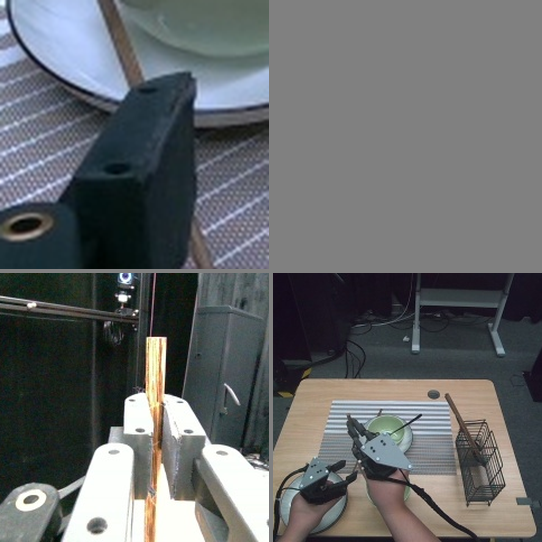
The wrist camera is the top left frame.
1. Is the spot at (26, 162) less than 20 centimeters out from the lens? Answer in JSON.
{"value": false}
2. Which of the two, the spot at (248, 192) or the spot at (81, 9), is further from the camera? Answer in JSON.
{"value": "spot at (81, 9)"}
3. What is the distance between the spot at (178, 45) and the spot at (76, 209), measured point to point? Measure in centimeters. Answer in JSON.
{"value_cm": 18.4}
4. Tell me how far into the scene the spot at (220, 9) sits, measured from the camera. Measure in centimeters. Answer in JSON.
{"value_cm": 21.8}
